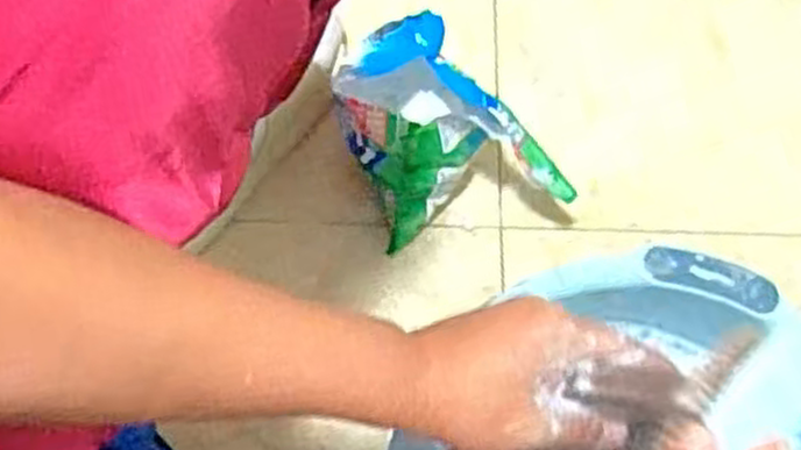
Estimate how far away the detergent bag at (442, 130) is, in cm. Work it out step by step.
Edge pixels: (333, 76), (576, 196)
True span ≈ 22.8 cm
Apparent span = sqrt((576 - 333)^2 + (196 - 76)^2) = 271 px
Focal length ≈ 920 px
Depth = focal length * true span / apparent span = 920 * 22.8 / 271 = 77.4 cm
